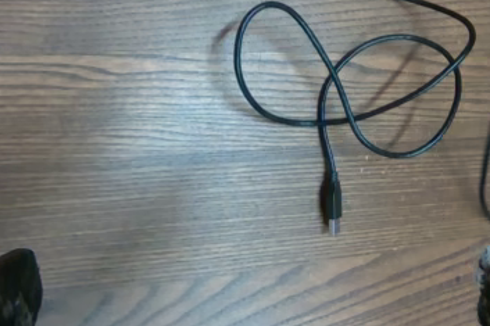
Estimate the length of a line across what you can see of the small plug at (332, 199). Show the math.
Physical size ≈ 4.9 cm
Endpoints: (332, 174), (332, 235)
Size in the image = 235 - 174 = 61 px
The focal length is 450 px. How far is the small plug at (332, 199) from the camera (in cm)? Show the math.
Distance from the camera = focal length · physical size / size in the image = 450 · 4.9 / 61 = 36.1 cm
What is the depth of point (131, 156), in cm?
31.5
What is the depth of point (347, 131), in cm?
36.6
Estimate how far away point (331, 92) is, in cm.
36.3
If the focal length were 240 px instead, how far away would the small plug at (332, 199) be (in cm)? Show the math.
Distance from the camera = focal length · physical size / size in the image = 240 · 4.9 / 61 = 19.3 cm
